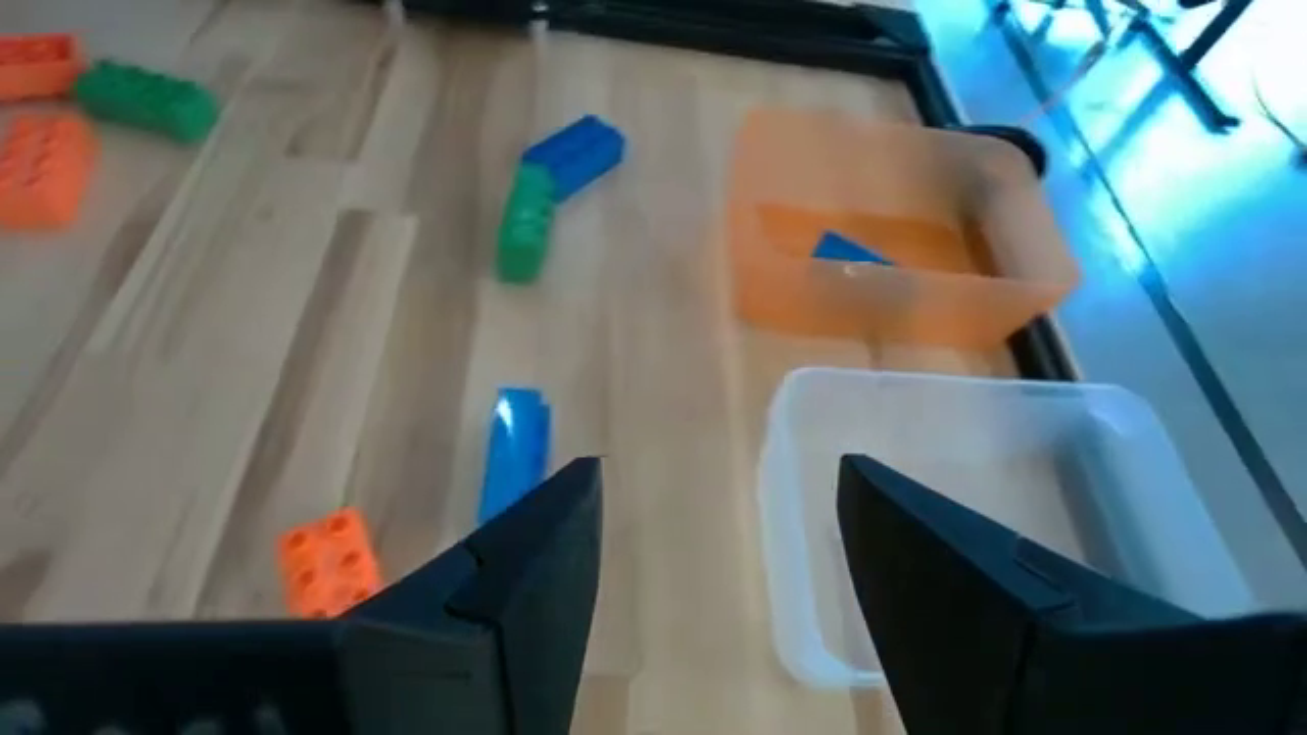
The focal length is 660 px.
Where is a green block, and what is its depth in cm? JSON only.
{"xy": [129, 94], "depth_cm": 37.6}
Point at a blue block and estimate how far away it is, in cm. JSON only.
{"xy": [519, 419], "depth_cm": 29.0}
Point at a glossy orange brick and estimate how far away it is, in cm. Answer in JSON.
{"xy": [323, 548], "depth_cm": 25.6}
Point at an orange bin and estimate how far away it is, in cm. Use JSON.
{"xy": [924, 192], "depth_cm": 45.0}
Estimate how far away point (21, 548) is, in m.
0.256
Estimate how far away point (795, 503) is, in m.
0.263
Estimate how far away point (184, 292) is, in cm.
33.1
